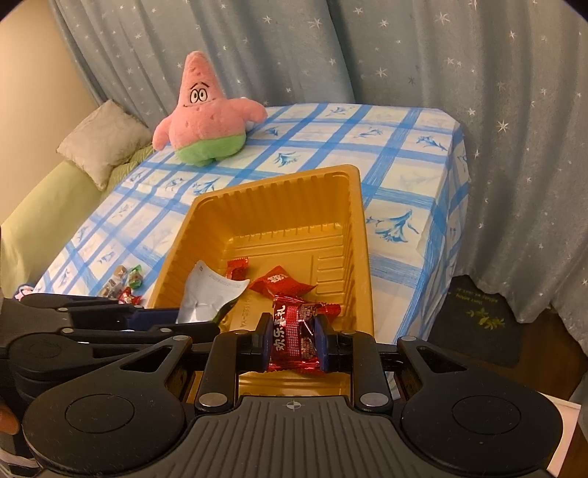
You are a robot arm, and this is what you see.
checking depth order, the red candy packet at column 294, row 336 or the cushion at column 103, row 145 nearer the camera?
The red candy packet.
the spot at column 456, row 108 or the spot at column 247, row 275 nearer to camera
The spot at column 247, row 275.
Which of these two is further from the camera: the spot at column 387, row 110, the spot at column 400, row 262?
The spot at column 387, row 110.
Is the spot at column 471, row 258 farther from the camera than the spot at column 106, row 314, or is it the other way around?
The spot at column 471, row 258.
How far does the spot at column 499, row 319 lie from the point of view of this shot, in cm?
Approximately 83 centimeters.
